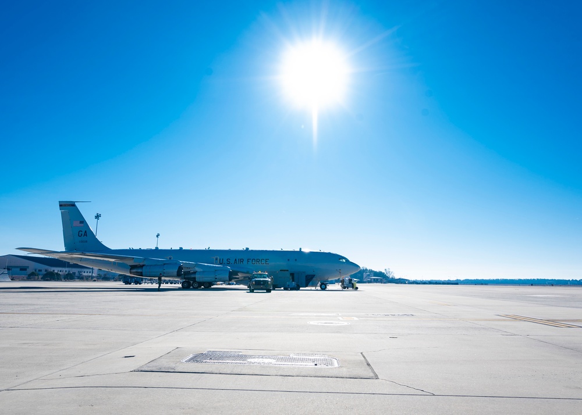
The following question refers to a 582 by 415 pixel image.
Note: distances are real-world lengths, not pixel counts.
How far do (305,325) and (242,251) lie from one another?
126 feet

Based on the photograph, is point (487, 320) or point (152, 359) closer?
point (152, 359)

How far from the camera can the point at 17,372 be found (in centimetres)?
623

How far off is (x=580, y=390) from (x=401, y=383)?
2557mm

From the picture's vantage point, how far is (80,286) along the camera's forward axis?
48.2 metres

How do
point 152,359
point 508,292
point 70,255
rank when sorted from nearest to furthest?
1. point 152,359
2. point 70,255
3. point 508,292

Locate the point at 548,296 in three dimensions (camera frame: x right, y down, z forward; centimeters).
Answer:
(2519, 874, 3800)

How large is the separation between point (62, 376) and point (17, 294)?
26.7 meters

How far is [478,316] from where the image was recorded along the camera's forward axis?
55.1 feet

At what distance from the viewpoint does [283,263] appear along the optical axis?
164 feet

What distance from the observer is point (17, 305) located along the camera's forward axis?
1855 centimetres

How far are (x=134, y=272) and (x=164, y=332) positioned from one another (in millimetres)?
35368

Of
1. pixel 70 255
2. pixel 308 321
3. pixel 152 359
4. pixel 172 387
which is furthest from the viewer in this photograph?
pixel 70 255

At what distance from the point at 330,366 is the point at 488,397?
2561mm

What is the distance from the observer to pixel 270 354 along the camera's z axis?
776 centimetres

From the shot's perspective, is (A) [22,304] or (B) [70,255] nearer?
(A) [22,304]

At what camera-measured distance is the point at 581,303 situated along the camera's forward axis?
28156mm

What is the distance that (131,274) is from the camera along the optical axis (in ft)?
144

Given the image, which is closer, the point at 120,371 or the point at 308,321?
the point at 120,371

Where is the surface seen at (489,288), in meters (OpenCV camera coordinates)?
(36.05, 14.77, 70.69)

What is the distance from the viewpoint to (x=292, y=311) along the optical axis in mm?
17484

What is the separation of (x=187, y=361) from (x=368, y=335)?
5.47m

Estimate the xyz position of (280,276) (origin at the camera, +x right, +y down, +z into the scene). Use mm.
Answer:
(-1282, 8681, 48906)
